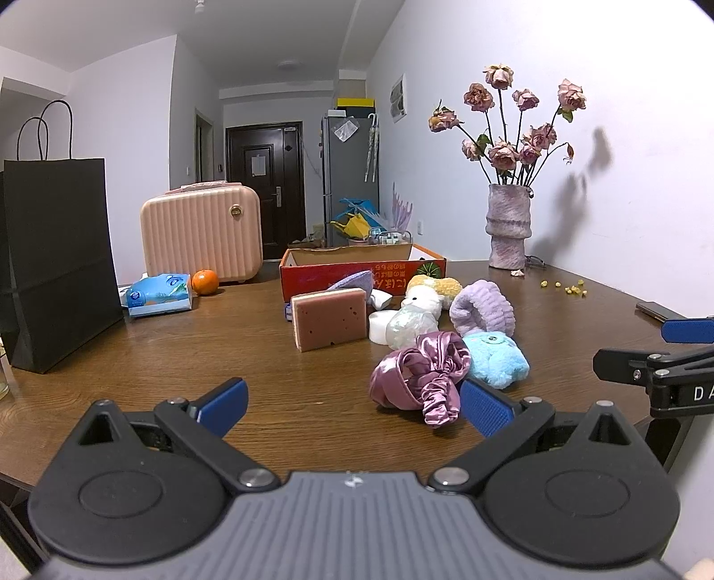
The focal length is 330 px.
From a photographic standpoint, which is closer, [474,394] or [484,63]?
[474,394]

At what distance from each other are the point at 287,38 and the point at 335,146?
1358mm

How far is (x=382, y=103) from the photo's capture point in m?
2.80

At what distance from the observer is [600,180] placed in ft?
2.22

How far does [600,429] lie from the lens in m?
0.07

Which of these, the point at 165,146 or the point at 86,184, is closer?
the point at 86,184

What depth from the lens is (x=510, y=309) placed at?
414 mm

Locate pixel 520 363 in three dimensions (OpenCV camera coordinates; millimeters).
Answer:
(177, 70, 322)

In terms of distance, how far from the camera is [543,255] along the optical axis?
98.9 cm

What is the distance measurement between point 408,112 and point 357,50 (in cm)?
148.8

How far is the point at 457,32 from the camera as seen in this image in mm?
1225

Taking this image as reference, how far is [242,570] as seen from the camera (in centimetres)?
3.4

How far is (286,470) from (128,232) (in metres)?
3.16

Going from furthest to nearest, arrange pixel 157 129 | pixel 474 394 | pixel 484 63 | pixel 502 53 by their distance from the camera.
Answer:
pixel 157 129 → pixel 484 63 → pixel 502 53 → pixel 474 394

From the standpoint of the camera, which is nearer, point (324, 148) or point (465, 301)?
point (465, 301)

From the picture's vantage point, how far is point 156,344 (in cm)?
45.2

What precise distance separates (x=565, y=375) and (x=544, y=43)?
1.06 metres

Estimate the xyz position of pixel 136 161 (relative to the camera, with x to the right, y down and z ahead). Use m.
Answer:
(-1.977, -1.236, 2.352)

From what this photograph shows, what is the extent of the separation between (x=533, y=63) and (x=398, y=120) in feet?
5.74

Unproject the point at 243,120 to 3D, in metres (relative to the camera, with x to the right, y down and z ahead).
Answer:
(-1.673, -2.670, 4.305)

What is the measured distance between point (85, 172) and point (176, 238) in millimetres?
307

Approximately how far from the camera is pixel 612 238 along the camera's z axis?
0.67 m

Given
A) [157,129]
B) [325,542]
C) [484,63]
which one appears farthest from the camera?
[157,129]
